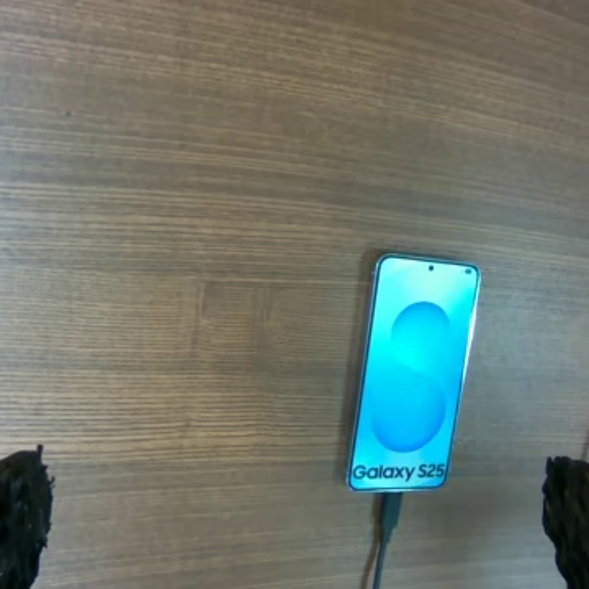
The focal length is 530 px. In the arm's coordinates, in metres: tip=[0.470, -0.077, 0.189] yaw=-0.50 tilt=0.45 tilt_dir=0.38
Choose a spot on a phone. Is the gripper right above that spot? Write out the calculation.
Phone: at (424, 288)
Where the gripper would land: (193, 316)
Offset right in the image ~ 0.135 m
Offset up in the image ~ 0.013 m
Image right, in the arm's axes = (cos(yaw), sin(yaw)) = (cos(-0.50), sin(-0.50)) = (0.878, -0.479)
Image up, in the arm's axes = (-sin(yaw), cos(yaw)) = (0.479, 0.878)
Move = offset right * image right + offset up * image up = 0.135 * (0.878, -0.479) + 0.013 * (0.479, 0.878) = (0.125, -0.053) m
Target = tip + move = (0.470, -0.077) + (0.125, -0.053) = (0.595, -0.130) m
Length of the move = sqrt(0.125**2 + (-0.053)**2) = 0.136 m
Lined up (within 0.02 m)? 0.136 >= 0.02, so no
